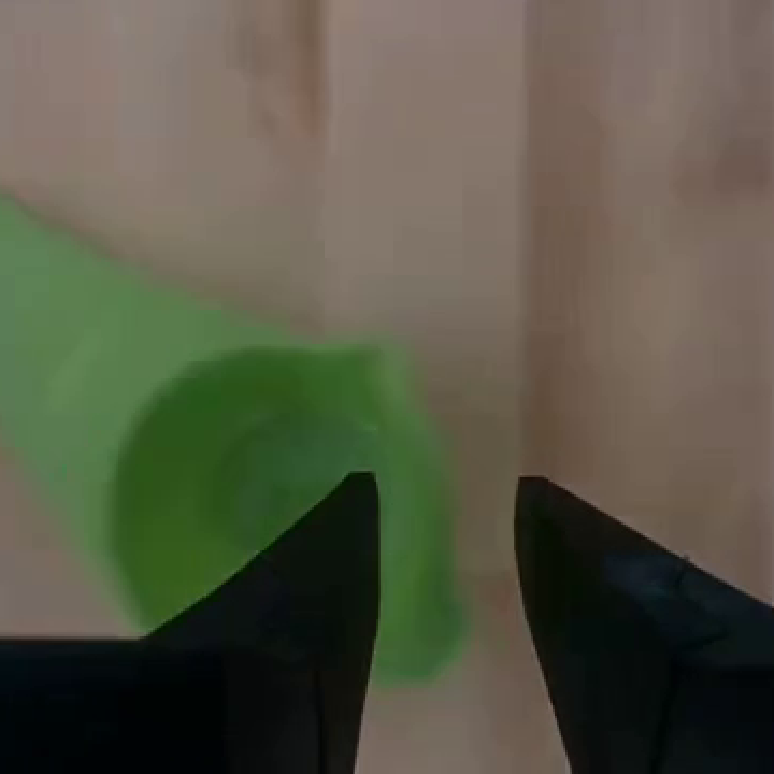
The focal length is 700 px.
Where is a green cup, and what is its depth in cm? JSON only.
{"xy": [222, 474], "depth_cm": 14.1}
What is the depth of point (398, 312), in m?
0.15
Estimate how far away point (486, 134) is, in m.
0.15
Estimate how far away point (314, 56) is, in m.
0.15
